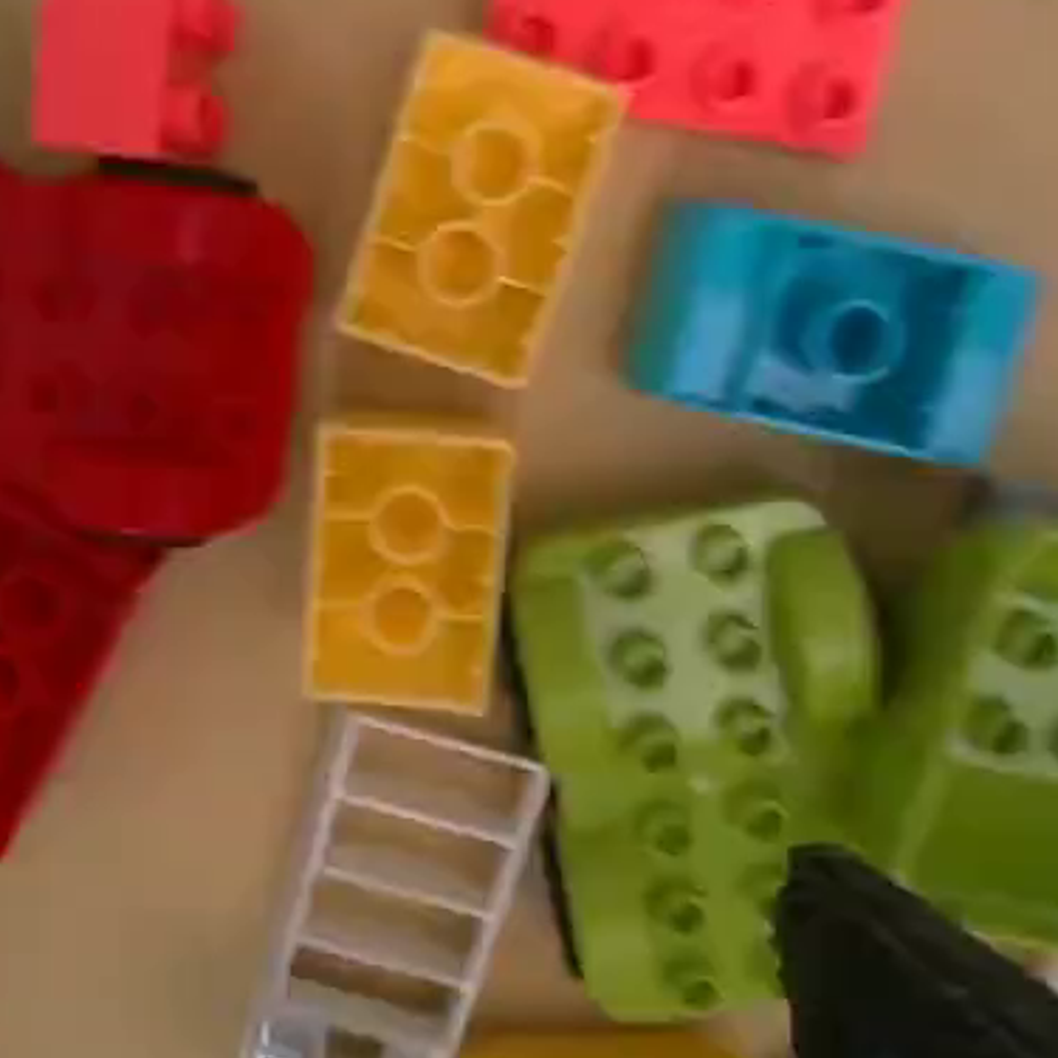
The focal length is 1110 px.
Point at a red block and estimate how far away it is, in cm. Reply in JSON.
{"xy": [746, 29], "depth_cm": 17.7}
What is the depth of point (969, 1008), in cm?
6.6
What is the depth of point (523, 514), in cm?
20.7
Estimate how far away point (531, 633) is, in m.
0.189
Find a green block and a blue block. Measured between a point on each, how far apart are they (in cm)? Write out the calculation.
Green block: at (695, 650), depth: about 18.9 cm
Blue block: at (819, 331), depth: about 17.5 cm
Offset in the image plane: about 5.5 cm
Depth offset = 18.9 - 17.5 = 1.4 cm
Distance = sqrt(offset in the image plane^2 + depth offset^2) = sqrt(5.5^2 + 1.4^2) = 5.7 cm
